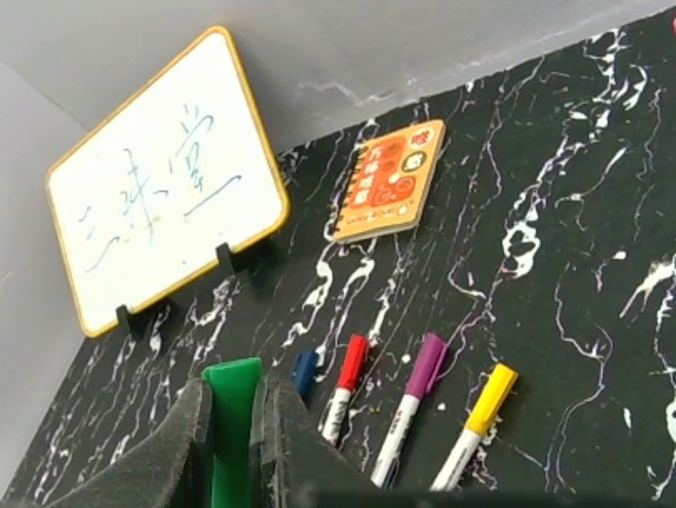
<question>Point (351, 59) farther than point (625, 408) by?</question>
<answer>11.9 in</answer>
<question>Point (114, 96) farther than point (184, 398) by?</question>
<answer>25.6 in</answer>
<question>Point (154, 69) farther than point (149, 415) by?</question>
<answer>5.4 in</answer>
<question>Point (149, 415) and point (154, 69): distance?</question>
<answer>14.7 in</answer>
